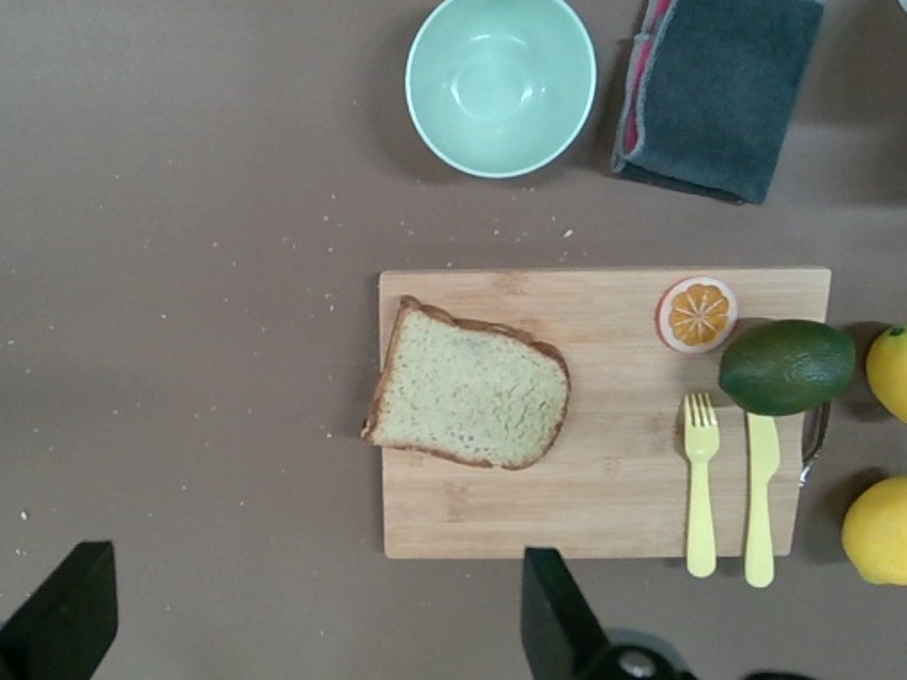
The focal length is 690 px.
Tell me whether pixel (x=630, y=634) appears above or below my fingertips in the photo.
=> below
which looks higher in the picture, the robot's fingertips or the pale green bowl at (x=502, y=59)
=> the pale green bowl at (x=502, y=59)
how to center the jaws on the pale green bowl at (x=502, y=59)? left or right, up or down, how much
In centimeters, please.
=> 10.3 centimeters right; 19.4 centimeters up
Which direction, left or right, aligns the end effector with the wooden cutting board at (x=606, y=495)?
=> right
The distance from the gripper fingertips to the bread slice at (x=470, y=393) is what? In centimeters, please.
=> 35.8 centimeters
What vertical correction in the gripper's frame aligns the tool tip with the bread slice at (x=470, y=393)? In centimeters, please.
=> 4.1 centimeters down
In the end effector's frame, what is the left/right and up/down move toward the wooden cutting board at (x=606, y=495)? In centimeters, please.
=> 20.2 centimeters right; 13.0 centimeters down
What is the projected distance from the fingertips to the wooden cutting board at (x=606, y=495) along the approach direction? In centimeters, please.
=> 36.9 centimeters
